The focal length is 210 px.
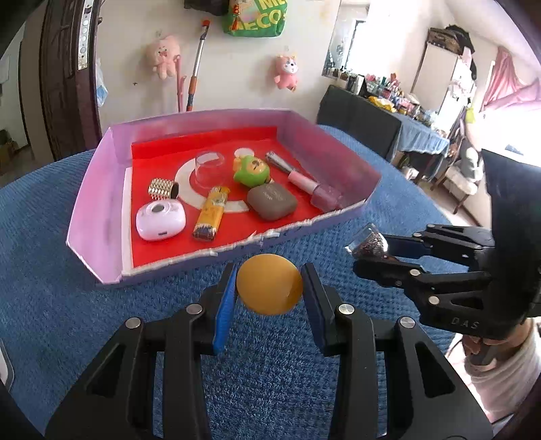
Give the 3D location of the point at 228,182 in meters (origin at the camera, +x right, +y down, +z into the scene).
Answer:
(-0.053, -0.044, 0.269)

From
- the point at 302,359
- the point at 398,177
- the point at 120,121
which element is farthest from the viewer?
the point at 120,121

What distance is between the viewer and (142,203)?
8.46 inches

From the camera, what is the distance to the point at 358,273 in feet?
0.464

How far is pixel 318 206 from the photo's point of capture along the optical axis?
0.259 meters

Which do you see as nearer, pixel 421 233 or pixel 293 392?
pixel 293 392

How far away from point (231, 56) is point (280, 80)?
33.3 cm

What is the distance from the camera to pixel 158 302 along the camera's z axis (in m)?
0.143

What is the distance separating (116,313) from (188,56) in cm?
118.1

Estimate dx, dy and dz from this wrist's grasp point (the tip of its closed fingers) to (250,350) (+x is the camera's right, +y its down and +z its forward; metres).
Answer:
(-0.013, 0.065, 0.001)

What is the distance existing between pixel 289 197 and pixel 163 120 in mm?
215

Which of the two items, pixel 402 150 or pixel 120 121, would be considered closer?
pixel 120 121

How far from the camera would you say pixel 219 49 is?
853mm

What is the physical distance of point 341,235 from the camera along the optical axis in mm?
235

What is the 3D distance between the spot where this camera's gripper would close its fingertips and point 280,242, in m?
0.072

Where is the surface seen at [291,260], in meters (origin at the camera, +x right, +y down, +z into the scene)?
(0.023, 0.043, 0.199)

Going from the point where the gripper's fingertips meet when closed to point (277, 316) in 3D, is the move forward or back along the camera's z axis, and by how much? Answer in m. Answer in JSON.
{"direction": "forward", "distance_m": 0.025}

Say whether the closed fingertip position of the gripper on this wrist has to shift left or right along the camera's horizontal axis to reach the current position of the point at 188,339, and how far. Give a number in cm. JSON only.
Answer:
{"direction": "left", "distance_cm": 2.8}

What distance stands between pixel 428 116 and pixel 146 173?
2168mm

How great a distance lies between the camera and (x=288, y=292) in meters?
0.109

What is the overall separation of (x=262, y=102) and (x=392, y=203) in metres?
1.182

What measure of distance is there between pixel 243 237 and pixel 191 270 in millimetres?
63

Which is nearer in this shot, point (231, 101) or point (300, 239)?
point (300, 239)

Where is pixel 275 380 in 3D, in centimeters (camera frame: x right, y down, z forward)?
(0.5, 11.9, 11.6)

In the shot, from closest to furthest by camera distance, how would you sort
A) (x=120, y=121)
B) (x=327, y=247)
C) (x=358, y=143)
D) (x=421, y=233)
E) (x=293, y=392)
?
(x=293, y=392), (x=421, y=233), (x=327, y=247), (x=358, y=143), (x=120, y=121)

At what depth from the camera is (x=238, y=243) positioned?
0.502ft

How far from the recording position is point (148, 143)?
262 millimetres
